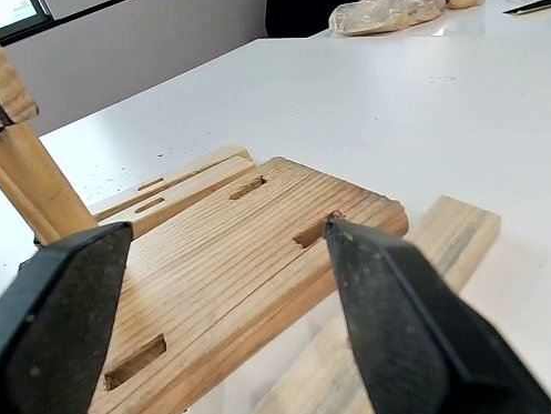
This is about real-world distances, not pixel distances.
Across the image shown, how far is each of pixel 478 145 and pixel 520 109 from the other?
0.226ft

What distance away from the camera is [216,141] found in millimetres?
445

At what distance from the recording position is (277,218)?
23.9 cm

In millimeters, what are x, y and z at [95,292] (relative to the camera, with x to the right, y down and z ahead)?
(-43, 21, 77)

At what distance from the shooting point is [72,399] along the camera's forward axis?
6.6 cm

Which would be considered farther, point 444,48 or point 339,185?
point 444,48

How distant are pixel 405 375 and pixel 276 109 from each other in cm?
44.9

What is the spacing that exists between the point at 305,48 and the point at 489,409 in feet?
2.462

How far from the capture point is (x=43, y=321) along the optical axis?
2.28 inches

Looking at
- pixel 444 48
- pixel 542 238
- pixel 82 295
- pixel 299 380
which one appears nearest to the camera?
pixel 82 295

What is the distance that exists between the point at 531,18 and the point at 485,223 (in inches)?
18.14

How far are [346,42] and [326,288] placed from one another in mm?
586

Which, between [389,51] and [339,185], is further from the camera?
[389,51]

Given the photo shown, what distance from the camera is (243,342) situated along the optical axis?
17.7cm

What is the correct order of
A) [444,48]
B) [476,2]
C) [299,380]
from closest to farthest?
[299,380] → [444,48] → [476,2]

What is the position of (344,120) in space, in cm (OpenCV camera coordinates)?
(7.7, -9.8, 39.6)

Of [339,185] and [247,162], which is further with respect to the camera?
[247,162]

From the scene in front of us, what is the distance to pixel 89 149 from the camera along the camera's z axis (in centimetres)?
56.5

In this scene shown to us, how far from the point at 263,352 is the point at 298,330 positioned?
0.023 m

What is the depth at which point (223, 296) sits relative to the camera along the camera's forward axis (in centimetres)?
19.3

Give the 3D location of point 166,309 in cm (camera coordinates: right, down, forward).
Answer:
(-6.5, 6.1, 19.6)

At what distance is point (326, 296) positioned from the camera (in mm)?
205

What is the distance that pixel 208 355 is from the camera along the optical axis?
0.168 metres
